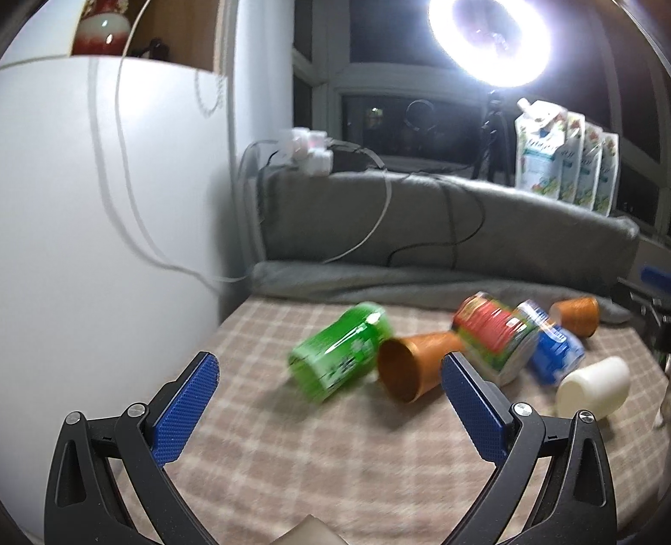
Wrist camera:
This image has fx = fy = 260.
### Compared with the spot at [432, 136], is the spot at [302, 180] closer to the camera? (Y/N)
Y

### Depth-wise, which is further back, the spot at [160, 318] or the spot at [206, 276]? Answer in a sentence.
Comparing the spot at [206, 276] and the spot at [160, 318], the more distant object is the spot at [206, 276].

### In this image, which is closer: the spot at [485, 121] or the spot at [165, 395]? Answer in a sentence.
Between the spot at [485, 121] and the spot at [165, 395], the lens is nearest to the spot at [165, 395].

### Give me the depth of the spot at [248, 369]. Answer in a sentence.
The spot at [248, 369] is at a depth of 11 inches.

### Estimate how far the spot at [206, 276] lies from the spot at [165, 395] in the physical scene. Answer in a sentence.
Taking depth into account, the spot at [165, 395] and the spot at [206, 276] are 14 inches apart.

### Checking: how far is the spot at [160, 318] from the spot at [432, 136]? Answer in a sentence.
As the crow flies, the spot at [160, 318] to the spot at [432, 136] is 47 inches.

